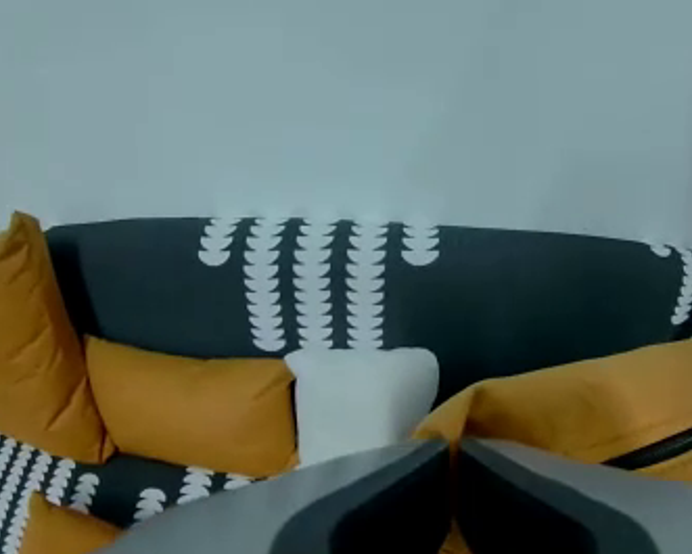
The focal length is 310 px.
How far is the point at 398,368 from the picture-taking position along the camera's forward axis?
41.1 cm

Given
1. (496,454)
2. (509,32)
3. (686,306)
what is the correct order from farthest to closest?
(686,306), (509,32), (496,454)

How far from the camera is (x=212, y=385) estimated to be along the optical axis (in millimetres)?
424

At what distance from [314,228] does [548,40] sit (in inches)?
14.13

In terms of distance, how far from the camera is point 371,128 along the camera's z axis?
14.04 inches

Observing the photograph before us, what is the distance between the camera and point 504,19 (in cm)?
25.1

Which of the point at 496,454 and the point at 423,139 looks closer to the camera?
the point at 496,454

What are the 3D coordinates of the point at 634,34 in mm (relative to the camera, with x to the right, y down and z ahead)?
(306, -295, 209)

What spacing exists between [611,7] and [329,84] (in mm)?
337

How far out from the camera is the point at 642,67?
8.95 inches

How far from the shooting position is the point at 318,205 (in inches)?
16.85

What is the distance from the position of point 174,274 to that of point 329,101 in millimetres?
300

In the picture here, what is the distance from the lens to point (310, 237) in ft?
1.34

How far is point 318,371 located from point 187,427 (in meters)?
0.21

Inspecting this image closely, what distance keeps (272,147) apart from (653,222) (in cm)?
57.4

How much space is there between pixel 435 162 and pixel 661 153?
1.085 ft

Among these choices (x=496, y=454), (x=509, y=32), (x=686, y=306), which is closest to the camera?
(x=496, y=454)

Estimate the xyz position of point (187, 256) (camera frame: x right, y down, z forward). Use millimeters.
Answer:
(-213, -27, 428)

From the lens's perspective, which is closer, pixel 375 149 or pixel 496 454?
pixel 496 454

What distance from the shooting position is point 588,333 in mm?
376

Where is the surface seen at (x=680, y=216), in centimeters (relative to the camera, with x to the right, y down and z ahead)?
(52.6, -10.6, 31.9)

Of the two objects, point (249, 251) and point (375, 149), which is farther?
point (249, 251)

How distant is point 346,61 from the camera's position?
0.32 m
